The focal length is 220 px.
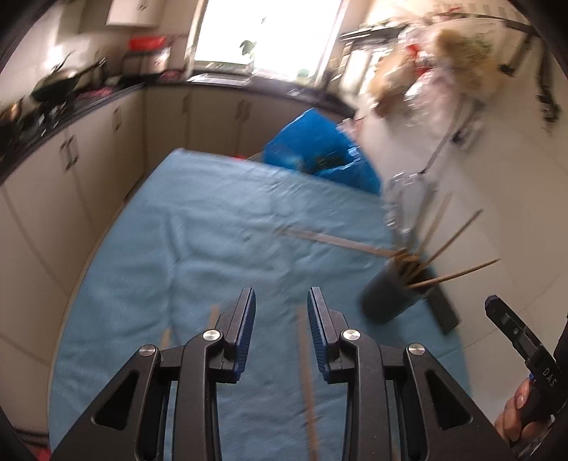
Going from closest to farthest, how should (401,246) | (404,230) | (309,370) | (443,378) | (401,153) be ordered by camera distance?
(443,378) < (309,370) < (401,246) < (404,230) < (401,153)

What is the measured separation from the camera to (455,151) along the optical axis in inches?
19.57

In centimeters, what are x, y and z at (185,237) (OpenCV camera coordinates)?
(-15.5, 0.1, 32.9)

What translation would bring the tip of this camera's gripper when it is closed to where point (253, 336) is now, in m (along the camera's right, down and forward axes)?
(-0.036, 0.091, 0.124)

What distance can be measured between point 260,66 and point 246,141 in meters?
0.844

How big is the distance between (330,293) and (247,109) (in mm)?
1298

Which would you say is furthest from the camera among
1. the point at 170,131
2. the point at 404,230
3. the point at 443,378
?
the point at 170,131

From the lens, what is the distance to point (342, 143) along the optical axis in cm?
76.8

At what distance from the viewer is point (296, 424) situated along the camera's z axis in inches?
7.25

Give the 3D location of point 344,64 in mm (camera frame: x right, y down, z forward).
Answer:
(484, -1341, 1243)

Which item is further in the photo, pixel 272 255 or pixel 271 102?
pixel 271 102

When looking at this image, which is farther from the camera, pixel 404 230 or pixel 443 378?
pixel 404 230

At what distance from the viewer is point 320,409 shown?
202 millimetres

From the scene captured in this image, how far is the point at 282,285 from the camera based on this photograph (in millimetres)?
321

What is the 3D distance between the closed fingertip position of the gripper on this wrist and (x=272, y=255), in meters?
0.226

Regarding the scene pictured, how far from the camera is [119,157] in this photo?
1.011 meters

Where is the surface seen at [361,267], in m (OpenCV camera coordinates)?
(0.152, 0.058, 0.392)

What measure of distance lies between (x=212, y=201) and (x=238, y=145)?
115.5cm

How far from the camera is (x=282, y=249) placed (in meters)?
0.370

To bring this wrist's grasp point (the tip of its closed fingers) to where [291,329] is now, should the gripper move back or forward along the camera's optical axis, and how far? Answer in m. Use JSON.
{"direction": "forward", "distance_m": 0.145}

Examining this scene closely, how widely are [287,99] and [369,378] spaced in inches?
57.22

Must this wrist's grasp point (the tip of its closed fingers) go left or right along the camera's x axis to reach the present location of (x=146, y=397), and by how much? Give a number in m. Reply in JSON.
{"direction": "left", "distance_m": 0.042}

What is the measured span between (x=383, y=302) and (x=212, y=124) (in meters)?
1.437

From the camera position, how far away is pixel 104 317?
19.7cm

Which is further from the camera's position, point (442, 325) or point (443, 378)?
point (442, 325)

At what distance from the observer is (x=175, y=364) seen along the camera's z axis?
0.064m

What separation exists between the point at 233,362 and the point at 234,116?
4.810 feet
